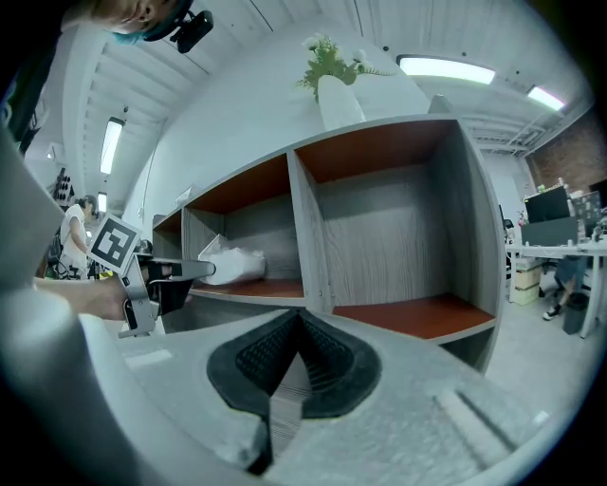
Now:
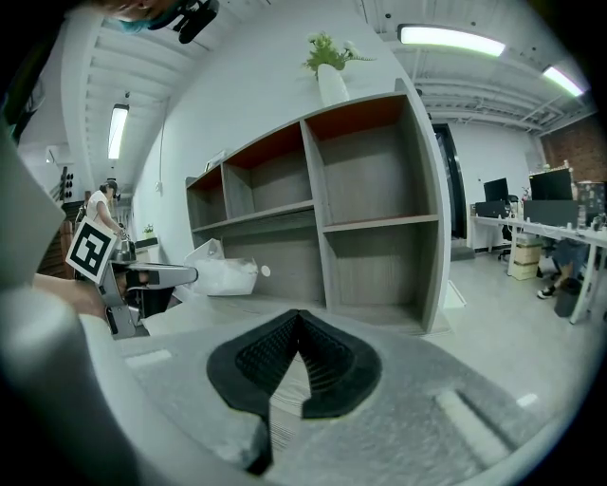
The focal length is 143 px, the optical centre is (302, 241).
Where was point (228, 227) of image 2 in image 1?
hidden
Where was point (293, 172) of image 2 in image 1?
[278, 224]
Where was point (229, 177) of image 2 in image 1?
[191, 226]
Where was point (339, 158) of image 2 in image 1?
[343, 208]
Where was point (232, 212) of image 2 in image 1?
hidden
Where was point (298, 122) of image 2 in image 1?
[284, 154]
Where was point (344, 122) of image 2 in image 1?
[356, 157]
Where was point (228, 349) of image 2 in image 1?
on the gripper
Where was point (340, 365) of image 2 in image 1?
on the gripper
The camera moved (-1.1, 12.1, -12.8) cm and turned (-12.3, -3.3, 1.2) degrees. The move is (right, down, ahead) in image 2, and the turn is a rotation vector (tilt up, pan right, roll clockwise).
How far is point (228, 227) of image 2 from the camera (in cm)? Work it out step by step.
Match in image 1: hidden, so can't triangulate
Depth by eye ≈ 62.3 cm
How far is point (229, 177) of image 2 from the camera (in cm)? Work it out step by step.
Match in image 1: (191, 226)
Lens distortion: too large to triangulate
Depth by eye ≈ 44.2 cm
